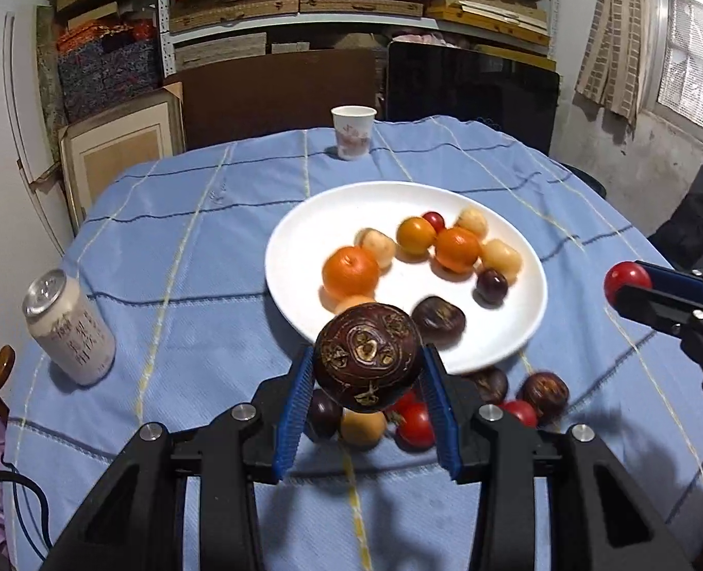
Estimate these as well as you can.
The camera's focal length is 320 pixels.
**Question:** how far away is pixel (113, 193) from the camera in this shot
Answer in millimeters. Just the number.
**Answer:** 438

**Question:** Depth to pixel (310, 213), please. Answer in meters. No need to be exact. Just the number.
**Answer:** 0.33

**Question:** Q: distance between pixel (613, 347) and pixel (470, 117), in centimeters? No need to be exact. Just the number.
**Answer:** 136

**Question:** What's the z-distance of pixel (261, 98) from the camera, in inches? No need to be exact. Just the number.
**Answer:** 43

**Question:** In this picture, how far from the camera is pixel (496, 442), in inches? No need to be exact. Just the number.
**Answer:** 3

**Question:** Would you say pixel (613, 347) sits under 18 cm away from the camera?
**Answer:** No

